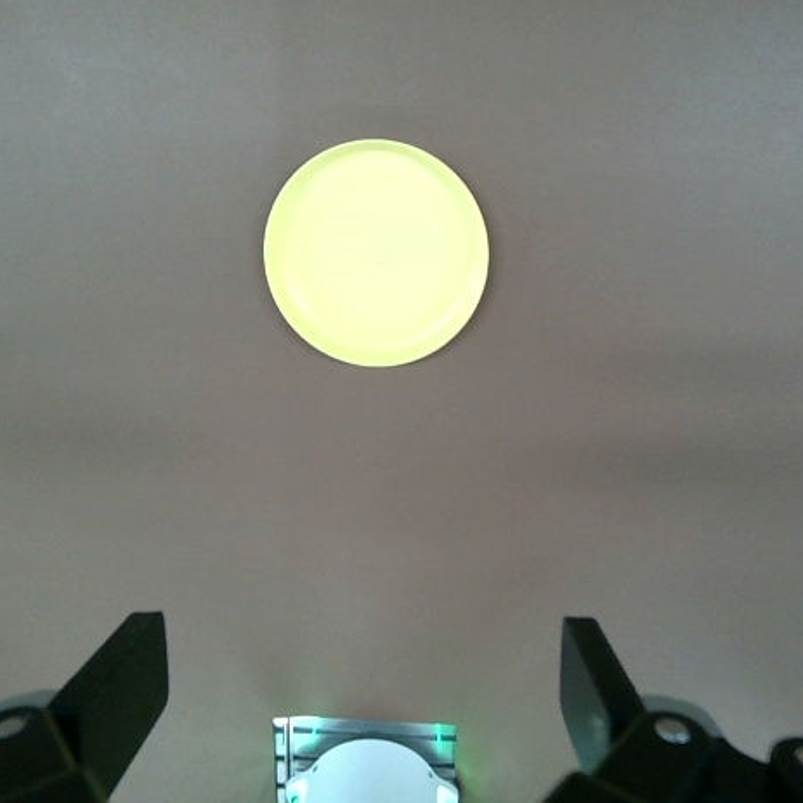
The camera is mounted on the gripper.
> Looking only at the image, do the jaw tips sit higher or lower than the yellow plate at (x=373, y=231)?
Lower
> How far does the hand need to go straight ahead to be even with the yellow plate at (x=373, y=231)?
41.7 centimeters
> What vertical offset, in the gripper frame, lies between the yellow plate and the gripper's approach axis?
Up 14.4 centimeters
